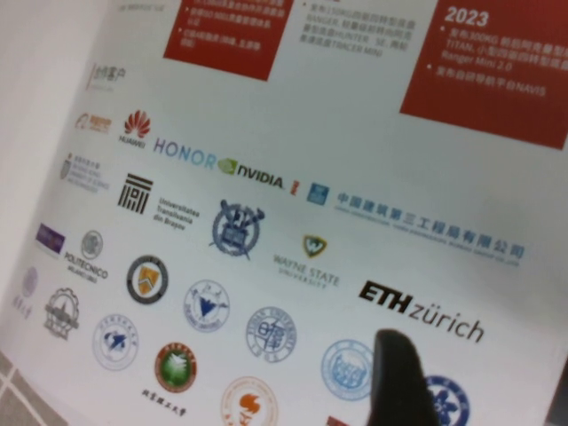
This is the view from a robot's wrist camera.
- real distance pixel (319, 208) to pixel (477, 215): 5 centimeters
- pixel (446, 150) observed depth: 16 centimeters
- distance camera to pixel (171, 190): 19 centimeters
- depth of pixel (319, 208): 17 centimeters
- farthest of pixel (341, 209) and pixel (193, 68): pixel (193, 68)
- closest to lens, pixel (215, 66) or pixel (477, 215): pixel (477, 215)
